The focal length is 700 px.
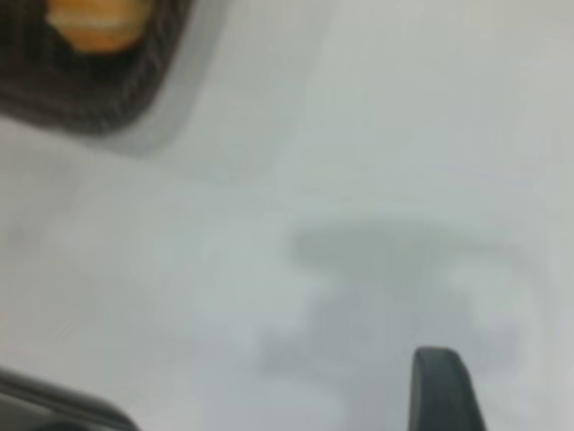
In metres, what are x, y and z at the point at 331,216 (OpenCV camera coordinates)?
(0.029, 0.000, 0.448)

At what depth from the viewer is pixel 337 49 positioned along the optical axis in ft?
1.478

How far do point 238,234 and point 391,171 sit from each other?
0.349ft

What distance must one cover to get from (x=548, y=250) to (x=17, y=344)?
13.48 inches

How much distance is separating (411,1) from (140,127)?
19.2 cm

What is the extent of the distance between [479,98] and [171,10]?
0.663ft

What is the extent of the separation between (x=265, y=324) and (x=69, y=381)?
12.8cm

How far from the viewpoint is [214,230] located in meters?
0.447

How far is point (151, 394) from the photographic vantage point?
0.443m

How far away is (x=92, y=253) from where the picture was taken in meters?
0.445

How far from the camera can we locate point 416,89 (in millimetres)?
450

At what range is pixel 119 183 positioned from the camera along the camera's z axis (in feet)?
1.466

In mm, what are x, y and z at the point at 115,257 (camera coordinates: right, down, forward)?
(-109, 27, 445)

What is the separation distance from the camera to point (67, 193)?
1.464 ft

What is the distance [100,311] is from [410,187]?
21.3 centimetres

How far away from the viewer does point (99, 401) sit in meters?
0.443

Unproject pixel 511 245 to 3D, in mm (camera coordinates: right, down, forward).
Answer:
(144, 20, 448)

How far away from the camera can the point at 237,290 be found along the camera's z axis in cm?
44.6
